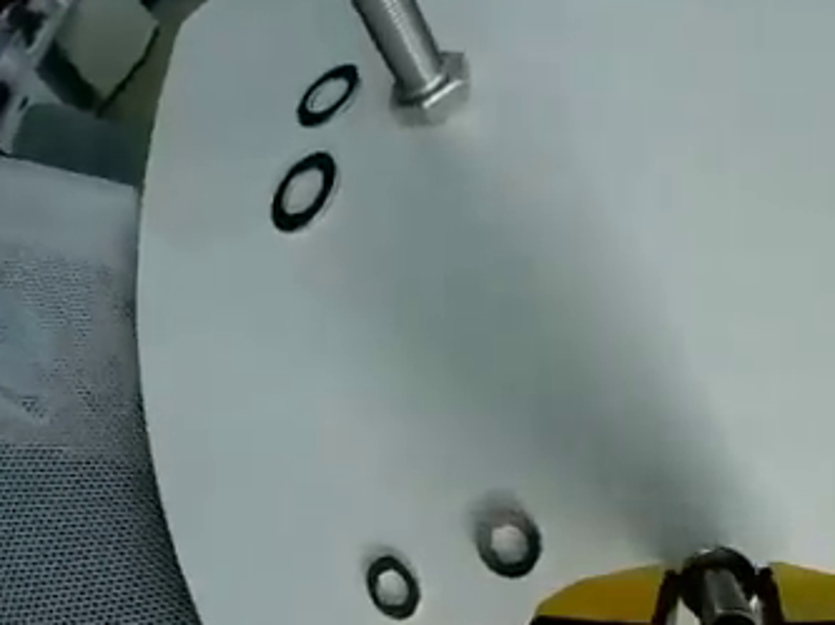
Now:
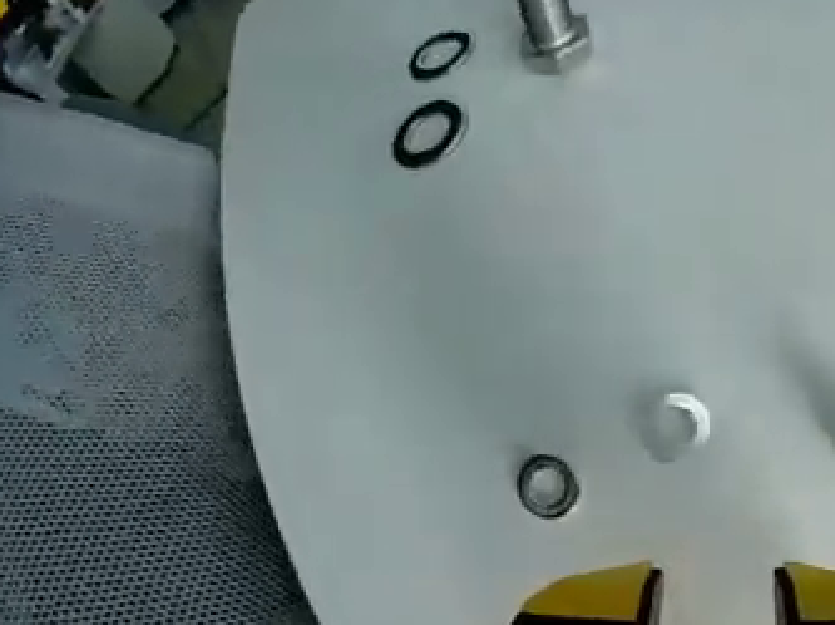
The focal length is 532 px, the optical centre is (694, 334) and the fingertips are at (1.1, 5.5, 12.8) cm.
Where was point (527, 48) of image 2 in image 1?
[396, 96]
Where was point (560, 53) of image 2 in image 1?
[428, 101]
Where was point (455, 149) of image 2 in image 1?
[326, 210]
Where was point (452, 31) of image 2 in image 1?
[345, 65]
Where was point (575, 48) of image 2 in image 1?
[446, 93]
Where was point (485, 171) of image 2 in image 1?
[359, 230]
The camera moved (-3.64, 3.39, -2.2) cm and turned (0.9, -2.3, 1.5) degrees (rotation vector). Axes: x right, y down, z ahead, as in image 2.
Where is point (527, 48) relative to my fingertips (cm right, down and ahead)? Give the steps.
In image 1: (396, 96)
Lens distortion: too large to triangulate
Depth by eye ≈ 19.9 cm
Right of the camera ≈ -7.2 cm
Down from the camera ≈ -12.4 cm
Offset = (right, down, depth) - fingertips = (-7.2, -12.4, 19.9) - (1.1, 5.5, 12.8) = (-8.3, -17.9, 7.1) cm
Between the fingers? no
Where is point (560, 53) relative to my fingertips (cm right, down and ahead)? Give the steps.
In image 1: (428, 101)
Lens distortion: too large to triangulate
Depth by eye ≈ 18.8 cm
Right of the camera ≈ -5.4 cm
Down from the camera ≈ -11.3 cm
Offset = (right, down, depth) - fingertips = (-5.4, -11.3, 18.8) - (1.1, 5.5, 12.8) = (-6.5, -16.8, 6.0) cm
Between the fingers? no
